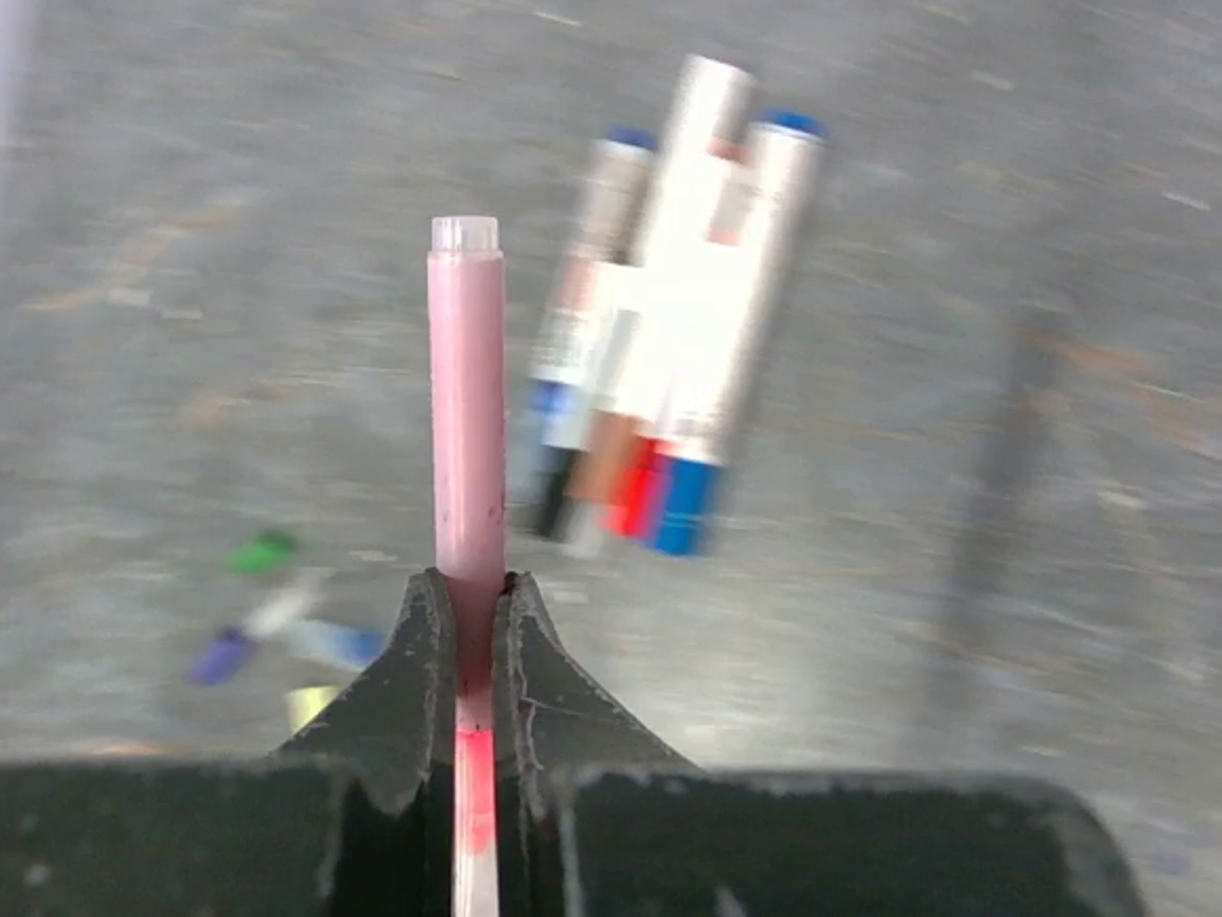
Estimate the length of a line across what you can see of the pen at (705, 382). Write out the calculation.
True span ≈ 14.4 cm
Endpoints: (654, 547), (790, 114)
Apparent span = √((790 − 654)² + (547 − 114)²) = 454 px
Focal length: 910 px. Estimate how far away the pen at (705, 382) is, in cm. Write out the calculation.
Distance = focal length × true span / apparent span = 910 × 14.4 / 454 = 28.9 cm
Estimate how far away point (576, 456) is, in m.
0.322
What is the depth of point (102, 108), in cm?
53.2
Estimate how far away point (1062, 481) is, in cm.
24.5
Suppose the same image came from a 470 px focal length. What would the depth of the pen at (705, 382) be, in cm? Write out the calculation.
Distance = focal length × true span / apparent span = 470 × 14.4 / 454 = 14.9 cm
